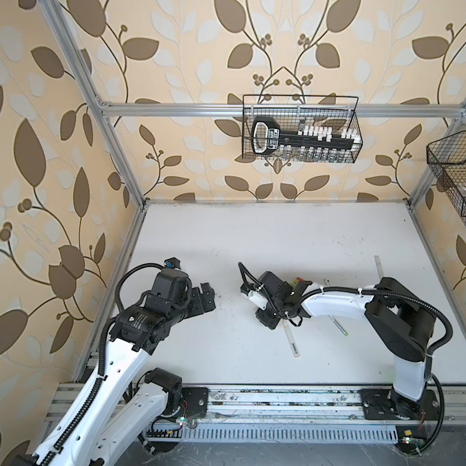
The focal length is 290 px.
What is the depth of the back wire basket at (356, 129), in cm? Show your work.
Endpoints: (356, 163), (357, 95)
Actual size ≈ 21.5 cm
Size in the image = √((357 − 356)² + (163 − 95)²) = 68 px
Distance from the camera = focal length × actual size / size in the image = 290 × 21.5 / 68 = 91.7 cm
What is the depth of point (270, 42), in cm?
81.4
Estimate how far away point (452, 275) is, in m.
1.013
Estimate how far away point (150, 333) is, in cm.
49.2
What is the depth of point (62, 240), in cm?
81.0
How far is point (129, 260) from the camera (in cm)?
108.7
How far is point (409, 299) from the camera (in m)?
0.516
